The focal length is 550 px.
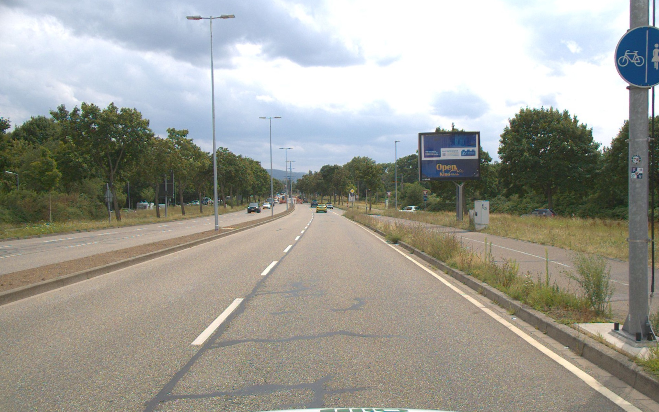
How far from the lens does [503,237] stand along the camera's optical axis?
20672 mm

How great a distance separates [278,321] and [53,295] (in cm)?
426

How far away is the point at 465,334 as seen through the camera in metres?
6.47

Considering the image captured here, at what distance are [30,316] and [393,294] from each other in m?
5.45

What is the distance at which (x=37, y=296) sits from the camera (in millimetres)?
8913

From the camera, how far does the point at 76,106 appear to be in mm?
48467

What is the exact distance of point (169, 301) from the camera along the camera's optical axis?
8416 mm

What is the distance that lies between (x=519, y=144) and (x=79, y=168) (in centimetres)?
4395

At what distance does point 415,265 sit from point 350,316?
6.46 m

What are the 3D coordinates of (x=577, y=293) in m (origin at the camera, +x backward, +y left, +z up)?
(-7.63, -3.34, -1.19)

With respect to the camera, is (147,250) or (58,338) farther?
(147,250)

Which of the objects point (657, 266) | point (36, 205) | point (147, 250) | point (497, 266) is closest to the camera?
point (497, 266)

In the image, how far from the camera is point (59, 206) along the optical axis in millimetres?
51580

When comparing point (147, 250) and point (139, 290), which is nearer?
point (139, 290)

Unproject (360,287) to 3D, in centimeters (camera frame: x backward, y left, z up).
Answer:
(-1001, -47, -147)

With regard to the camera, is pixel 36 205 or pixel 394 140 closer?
pixel 36 205

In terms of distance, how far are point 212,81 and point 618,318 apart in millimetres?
24004

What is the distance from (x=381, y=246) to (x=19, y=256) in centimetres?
1150

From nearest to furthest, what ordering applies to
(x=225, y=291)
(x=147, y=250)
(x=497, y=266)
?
1. (x=225, y=291)
2. (x=497, y=266)
3. (x=147, y=250)

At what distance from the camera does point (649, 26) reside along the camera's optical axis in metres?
5.72

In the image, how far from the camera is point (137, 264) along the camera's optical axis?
13353mm

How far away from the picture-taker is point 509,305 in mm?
8379

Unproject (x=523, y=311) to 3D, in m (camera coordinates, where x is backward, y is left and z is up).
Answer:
(-7.84, -2.67, -1.47)
